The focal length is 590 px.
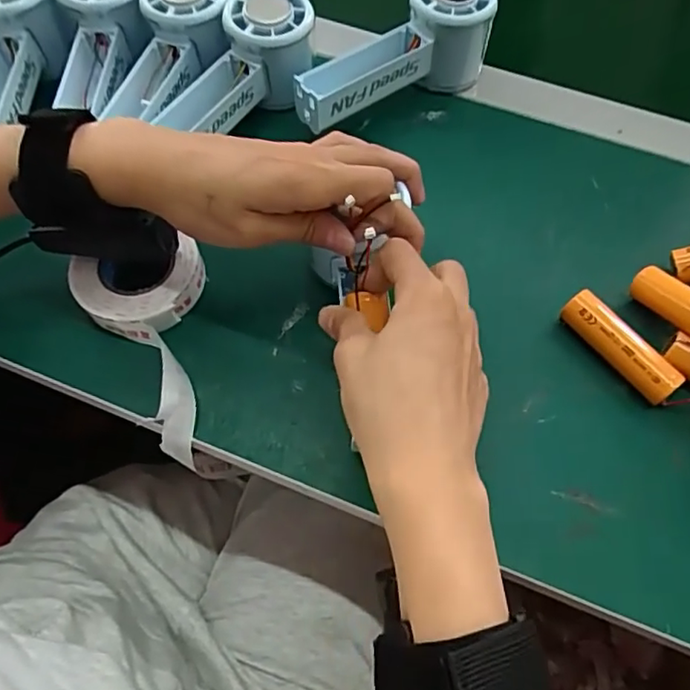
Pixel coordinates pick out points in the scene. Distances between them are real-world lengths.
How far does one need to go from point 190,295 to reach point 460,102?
0.239m

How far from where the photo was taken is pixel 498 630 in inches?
7.93

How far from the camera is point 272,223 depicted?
0.892ft

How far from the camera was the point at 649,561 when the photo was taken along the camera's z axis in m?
0.280

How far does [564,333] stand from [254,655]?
303 mm

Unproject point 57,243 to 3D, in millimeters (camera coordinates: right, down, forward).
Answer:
(-156, -55, 330)

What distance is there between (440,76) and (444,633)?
1.177ft

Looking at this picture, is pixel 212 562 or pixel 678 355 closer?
pixel 678 355

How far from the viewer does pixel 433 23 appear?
378 millimetres

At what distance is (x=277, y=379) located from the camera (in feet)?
1.081

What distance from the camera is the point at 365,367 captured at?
0.809ft

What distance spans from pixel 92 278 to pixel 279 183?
14.3 centimetres

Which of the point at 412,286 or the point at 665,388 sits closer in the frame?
the point at 412,286

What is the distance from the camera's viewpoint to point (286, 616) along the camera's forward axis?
16.84 inches

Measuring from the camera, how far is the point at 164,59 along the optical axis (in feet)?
1.307

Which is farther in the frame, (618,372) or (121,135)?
(618,372)

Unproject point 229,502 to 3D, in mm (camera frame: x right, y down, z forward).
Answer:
(-99, 135, 515)

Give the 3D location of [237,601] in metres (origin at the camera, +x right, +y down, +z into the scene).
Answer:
(-0.079, 0.189, 0.443)

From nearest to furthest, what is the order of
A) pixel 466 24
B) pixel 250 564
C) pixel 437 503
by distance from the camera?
pixel 437 503 < pixel 466 24 < pixel 250 564

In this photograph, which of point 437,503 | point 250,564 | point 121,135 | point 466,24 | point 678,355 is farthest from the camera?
point 250,564

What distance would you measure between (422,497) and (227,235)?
14.6 centimetres

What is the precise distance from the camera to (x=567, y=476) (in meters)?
0.301

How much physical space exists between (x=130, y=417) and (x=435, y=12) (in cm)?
31.4
